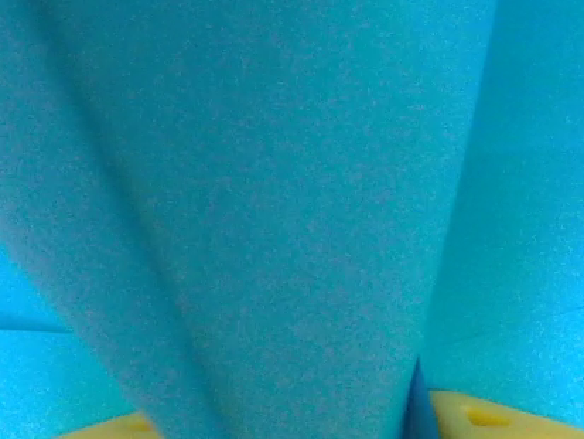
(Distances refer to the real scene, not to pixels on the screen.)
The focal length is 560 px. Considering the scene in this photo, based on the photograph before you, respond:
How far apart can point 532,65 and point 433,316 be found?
0.039 m

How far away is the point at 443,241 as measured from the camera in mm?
81

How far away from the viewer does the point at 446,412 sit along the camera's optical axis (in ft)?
0.263

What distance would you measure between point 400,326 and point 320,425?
0.019 m

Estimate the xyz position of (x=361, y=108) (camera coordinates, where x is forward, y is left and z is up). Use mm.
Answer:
(72, -9, 15)

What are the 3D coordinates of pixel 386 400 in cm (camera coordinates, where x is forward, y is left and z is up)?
(8.5, -1.5, -2.8)

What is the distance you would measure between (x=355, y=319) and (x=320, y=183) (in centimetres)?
2.0

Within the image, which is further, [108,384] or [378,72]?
[108,384]

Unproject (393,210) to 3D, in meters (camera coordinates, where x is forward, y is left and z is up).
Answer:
(0.078, -0.014, 0.001)

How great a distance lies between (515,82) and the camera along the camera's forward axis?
74mm

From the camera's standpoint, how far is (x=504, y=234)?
0.265 feet

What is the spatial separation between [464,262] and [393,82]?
0.029 meters

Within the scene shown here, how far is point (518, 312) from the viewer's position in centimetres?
8.5

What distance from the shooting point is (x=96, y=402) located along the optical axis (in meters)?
0.094

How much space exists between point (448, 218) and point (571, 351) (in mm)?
31

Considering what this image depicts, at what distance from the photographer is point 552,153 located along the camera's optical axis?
7.6 cm

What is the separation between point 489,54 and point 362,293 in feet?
0.121

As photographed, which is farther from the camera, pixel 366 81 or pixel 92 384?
pixel 92 384

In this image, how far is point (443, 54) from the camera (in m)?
0.072

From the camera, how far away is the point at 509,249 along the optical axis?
8.1 centimetres
